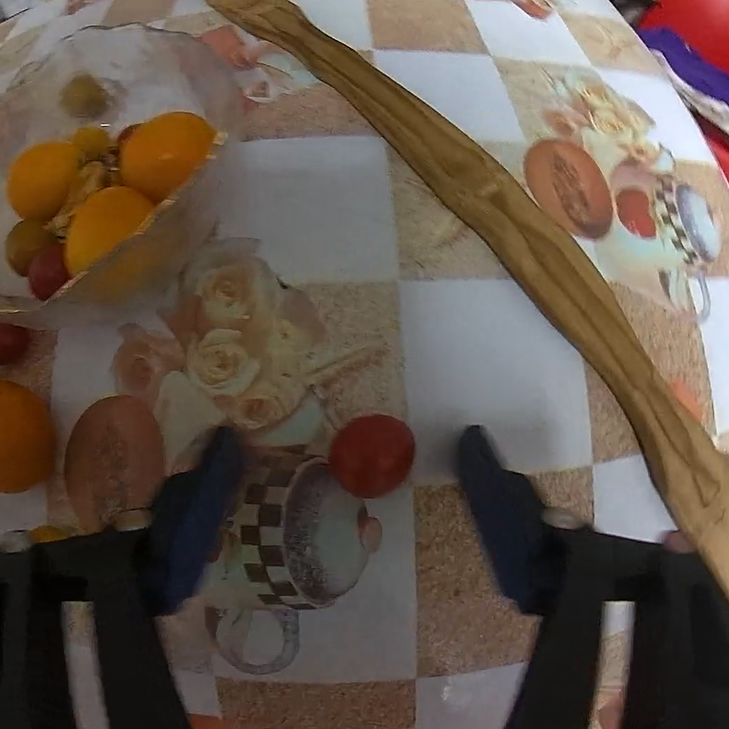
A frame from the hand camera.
(1) In the picture, if the red fruit at (3,344) slid a little to the right, would the sideways gap between the red fruit at (3,344) and the red tomato at (370,460) widen?
Solution: no
(2) A horizontal scan of the image sees the red fruit at (3,344) before the red tomato at (370,460). At which edge, right or left, does the scan finish?
Solution: right
